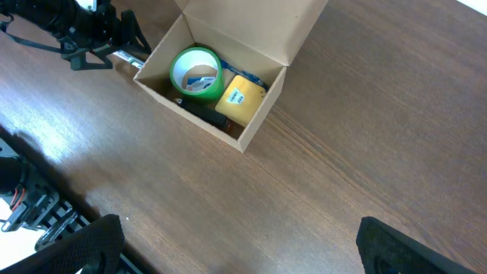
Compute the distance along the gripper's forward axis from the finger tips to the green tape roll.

approximately 39.2 centimetres

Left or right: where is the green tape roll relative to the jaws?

left

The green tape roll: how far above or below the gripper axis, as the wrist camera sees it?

up 1.7 centimetres

